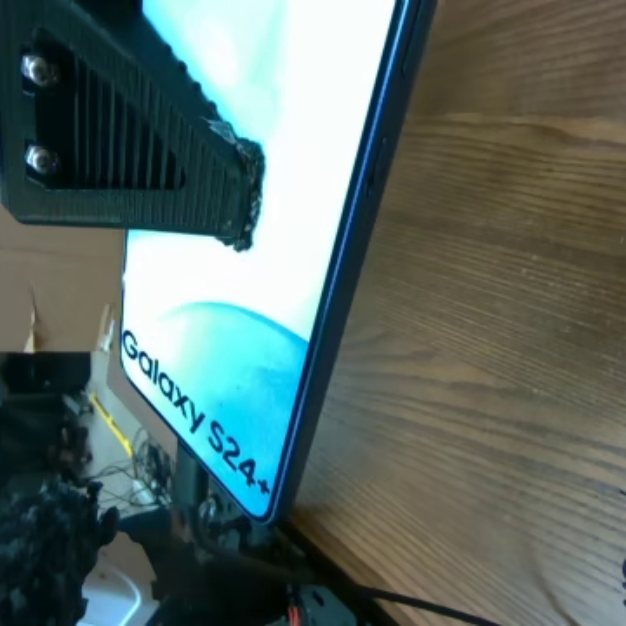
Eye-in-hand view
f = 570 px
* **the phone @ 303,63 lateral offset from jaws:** left by 1.2 cm
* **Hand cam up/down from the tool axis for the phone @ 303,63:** up
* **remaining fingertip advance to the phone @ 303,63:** 3.3 cm
